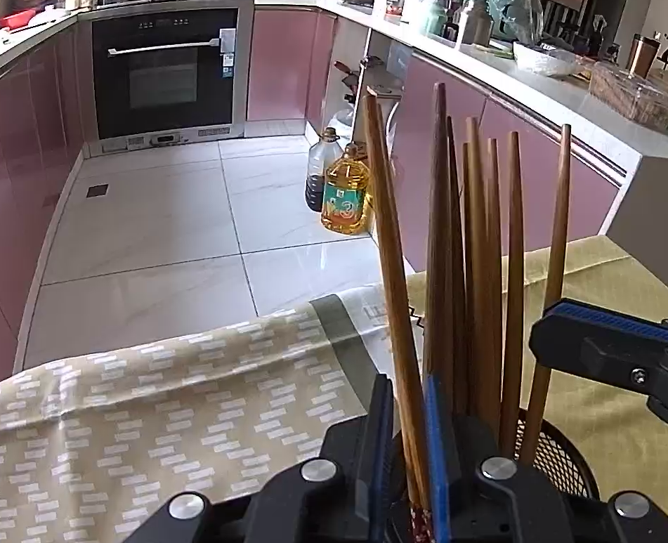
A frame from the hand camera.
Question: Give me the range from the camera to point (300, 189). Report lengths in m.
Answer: 1.91 m

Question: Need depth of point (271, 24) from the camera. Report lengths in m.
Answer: 1.89 m

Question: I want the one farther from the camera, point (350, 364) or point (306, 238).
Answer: Point (306, 238)

